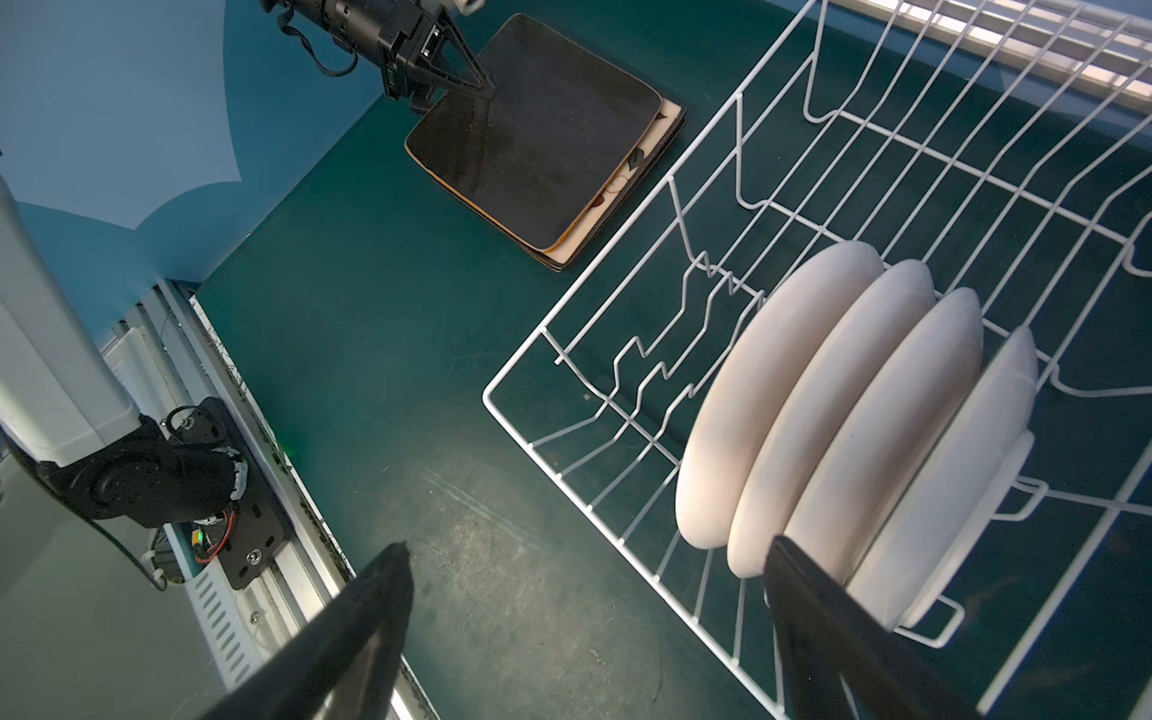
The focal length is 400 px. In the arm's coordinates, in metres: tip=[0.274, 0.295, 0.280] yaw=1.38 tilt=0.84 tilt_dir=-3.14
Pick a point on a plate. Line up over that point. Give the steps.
Plate: pixel (786, 333)
Spot straight below the gripper: (643, 505)
Offset right in the image ≈ 0.080 m
Offset up in the image ≈ 0.075 m
Image right, in the arm's axes = (cos(yaw), sin(yaw)) = (cos(1.38), sin(1.38)) = (0.190, 0.982)
Image up, in the arm's axes = (-sin(yaw), cos(yaw)) = (-0.982, 0.190)
Move = offset right · image right + offset up · image up = 0.080 · (0.190, 0.982) + 0.075 · (-0.982, 0.190) = (-0.058, 0.093) m
New position = tip + move = (0.274, 0.295) + (-0.058, 0.093) = (0.216, 0.388) m
Length of the move = √((-0.058)² + 0.093²) = 0.110 m
Lined up before moving (within 0.02 m)? 0.110 ≥ 0.02, so no
